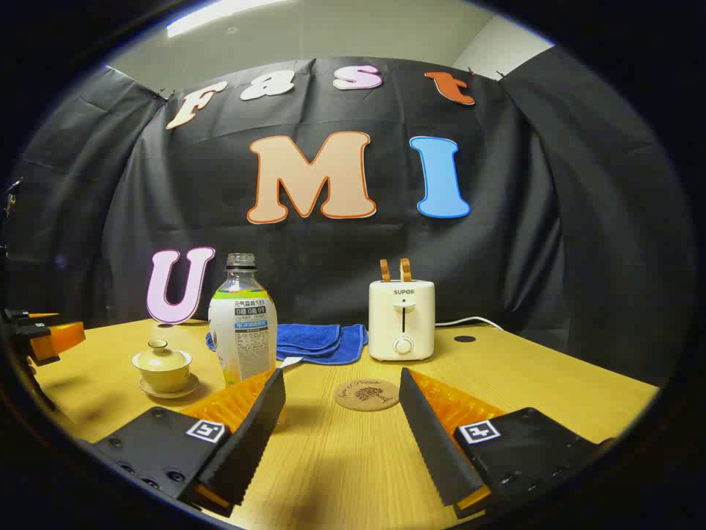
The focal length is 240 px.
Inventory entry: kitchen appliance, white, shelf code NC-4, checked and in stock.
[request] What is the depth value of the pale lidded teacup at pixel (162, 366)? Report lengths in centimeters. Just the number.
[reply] 21.1
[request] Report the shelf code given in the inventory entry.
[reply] NC-4
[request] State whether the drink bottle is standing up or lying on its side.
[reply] Standing upright
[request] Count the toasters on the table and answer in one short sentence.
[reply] There is one toaster on the table.
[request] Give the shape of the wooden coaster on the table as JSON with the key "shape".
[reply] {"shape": "round"}
